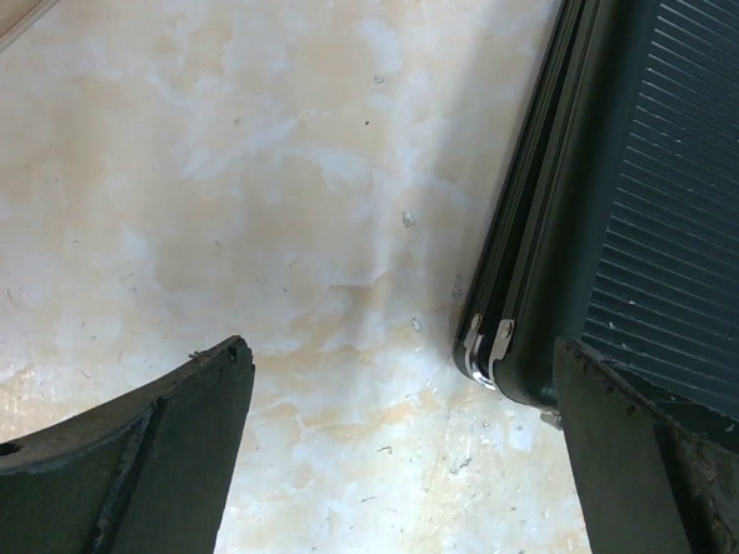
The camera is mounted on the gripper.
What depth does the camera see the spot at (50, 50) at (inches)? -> 9 inches.
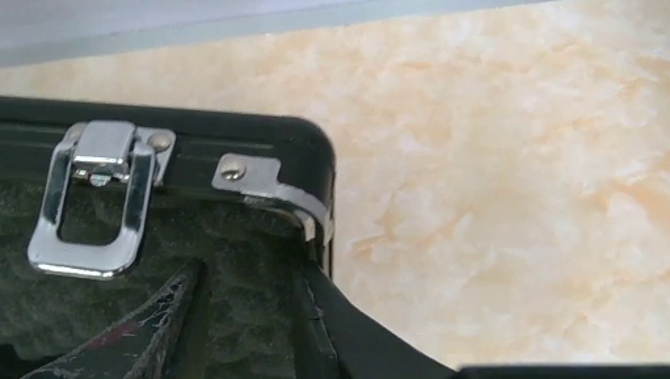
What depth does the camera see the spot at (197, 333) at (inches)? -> 5 inches.
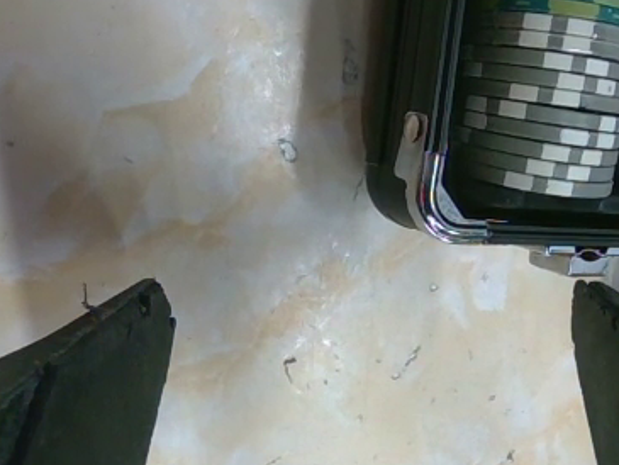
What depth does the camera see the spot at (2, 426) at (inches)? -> 3 inches.
